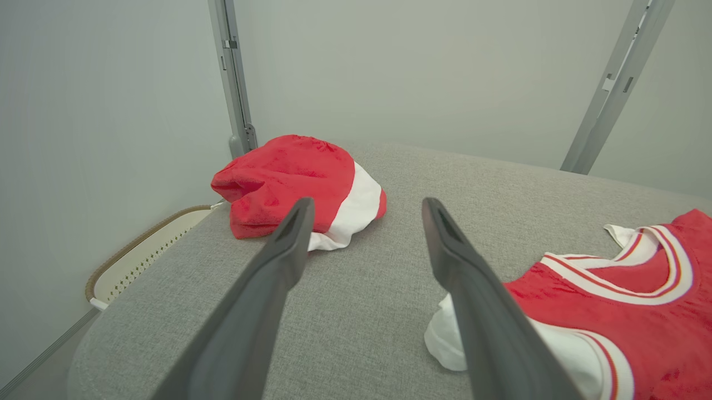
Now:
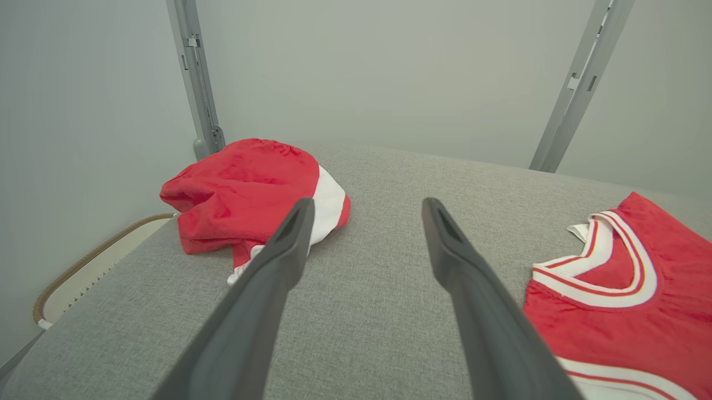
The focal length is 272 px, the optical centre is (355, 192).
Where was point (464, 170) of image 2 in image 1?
[496, 169]
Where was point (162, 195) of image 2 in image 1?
[213, 185]
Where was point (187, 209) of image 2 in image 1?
[237, 197]
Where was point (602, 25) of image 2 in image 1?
[639, 26]
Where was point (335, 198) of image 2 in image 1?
[372, 192]
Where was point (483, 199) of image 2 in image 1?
[516, 198]
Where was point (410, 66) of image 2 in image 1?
[440, 67]
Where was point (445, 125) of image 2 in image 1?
[474, 125]
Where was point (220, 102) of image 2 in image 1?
[253, 101]
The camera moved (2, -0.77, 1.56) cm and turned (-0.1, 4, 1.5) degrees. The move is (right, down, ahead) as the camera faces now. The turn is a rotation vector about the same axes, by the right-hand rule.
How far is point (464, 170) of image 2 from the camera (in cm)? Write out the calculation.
Same point in image 1: (496, 169)
Lens distortion: small
Without the rotation = (496, 169) rotated by (0.1, -4, -1.5) degrees = (472, 166)
Shift in x = 472 - 464 = 8 px, too small to triangulate
Depth by eye ~ 42.6 cm
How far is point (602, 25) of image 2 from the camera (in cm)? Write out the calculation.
Same point in image 1: (639, 26)
Lens distortion: too large to triangulate
Depth by eye ~ 55.5 cm
